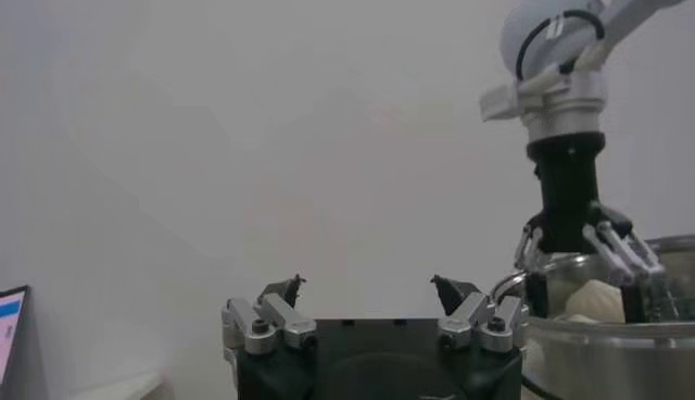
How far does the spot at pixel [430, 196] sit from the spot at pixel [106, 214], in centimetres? 63.9
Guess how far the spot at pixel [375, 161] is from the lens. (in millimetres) 690
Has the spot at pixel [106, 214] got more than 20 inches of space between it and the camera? yes
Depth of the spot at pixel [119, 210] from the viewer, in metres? 0.707
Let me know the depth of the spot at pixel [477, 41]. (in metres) 0.689
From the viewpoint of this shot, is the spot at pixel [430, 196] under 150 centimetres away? yes
